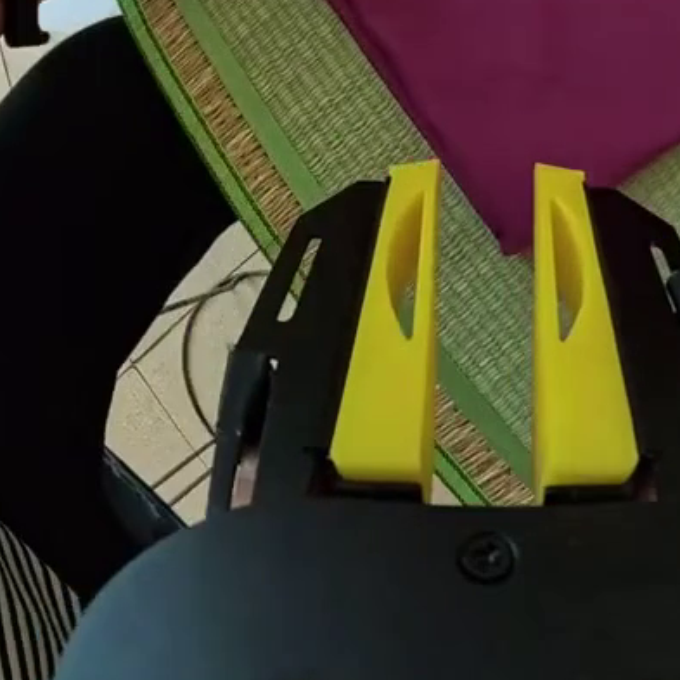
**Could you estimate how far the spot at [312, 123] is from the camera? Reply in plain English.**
Around 8.8 in.

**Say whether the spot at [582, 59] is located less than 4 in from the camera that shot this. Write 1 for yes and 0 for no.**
0

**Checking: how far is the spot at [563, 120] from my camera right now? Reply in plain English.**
8.7 in.

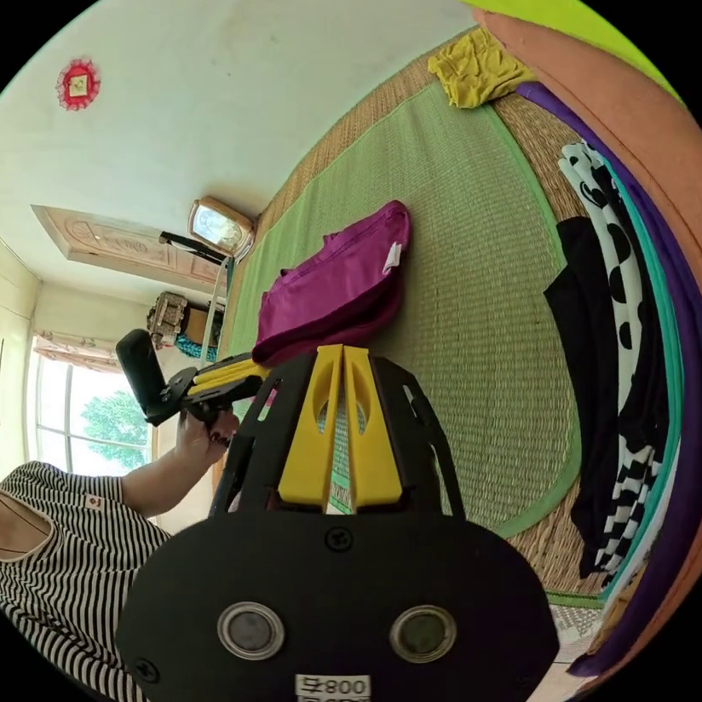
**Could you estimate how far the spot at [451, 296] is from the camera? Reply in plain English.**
Around 9.2 in.

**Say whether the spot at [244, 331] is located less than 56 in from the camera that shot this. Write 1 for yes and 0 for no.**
1

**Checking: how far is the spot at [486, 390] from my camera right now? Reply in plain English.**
7.4 in.

